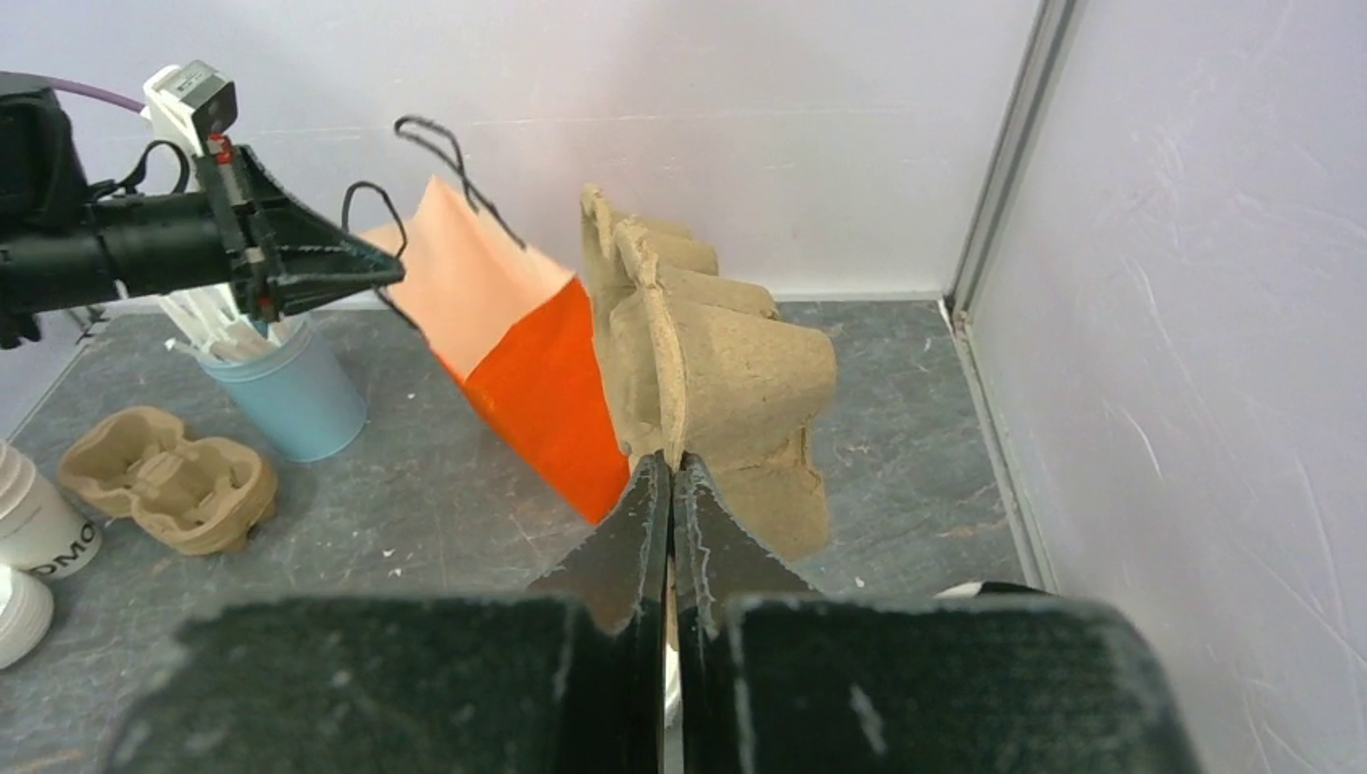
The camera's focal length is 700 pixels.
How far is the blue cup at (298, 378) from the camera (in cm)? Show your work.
Physical span ≈ 10.4 cm
Edges: (253, 421), (331, 349)
Span in the image = √((331 − 253)² + (421 − 349)²) = 106 px
Depth = focal length × physical span / span in the image = 700 × 10.4 / 106 = 68.7 cm
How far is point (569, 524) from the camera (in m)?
0.689
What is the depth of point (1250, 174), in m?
0.414
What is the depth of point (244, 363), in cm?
64.9
